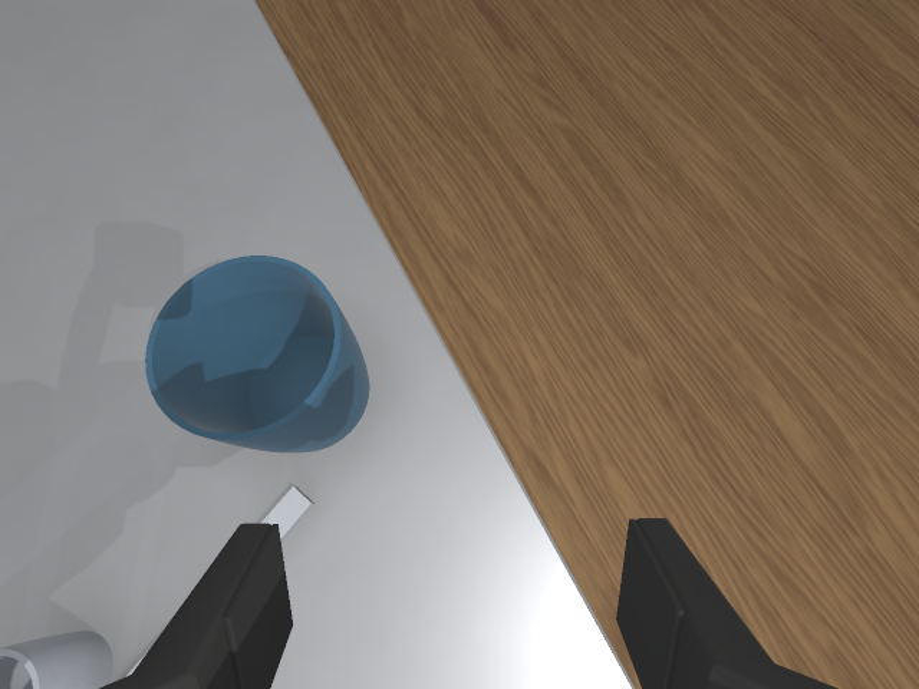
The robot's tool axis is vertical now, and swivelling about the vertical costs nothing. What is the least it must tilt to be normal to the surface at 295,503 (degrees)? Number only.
1
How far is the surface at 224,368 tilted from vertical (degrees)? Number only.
5
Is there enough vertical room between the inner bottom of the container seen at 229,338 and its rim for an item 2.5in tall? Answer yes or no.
yes
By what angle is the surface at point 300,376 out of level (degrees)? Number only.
0
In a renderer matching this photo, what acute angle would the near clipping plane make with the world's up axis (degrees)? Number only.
71
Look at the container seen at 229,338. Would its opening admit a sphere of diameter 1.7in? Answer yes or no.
yes
